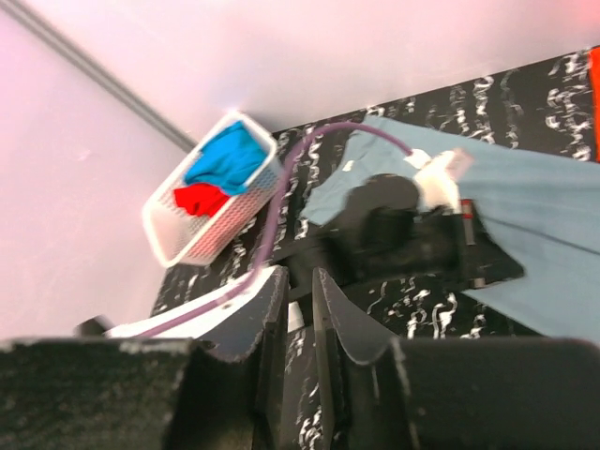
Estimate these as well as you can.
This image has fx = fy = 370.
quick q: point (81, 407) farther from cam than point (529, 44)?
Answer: no
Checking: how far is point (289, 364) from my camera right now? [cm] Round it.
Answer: about 61 cm
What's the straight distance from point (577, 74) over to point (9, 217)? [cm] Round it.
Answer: about 103 cm
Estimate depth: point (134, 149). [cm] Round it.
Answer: about 92 cm
